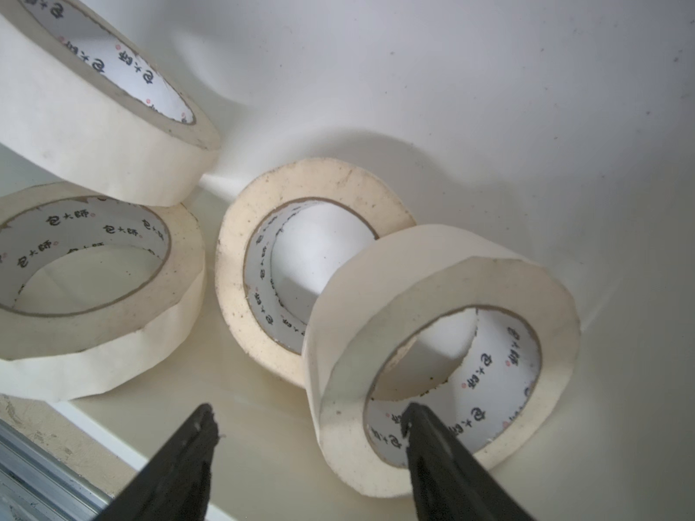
To slide the cream masking-tape roll located at (34,69) horizontally in the image until it touches the art tape roll located at (431,272), which way does the cream masking-tape roll located at (34,69) move, left or right? -> right
If the image were rotated a full 360 degrees, which side would the cream masking-tape roll located at (34,69) be on, right or left? -> left
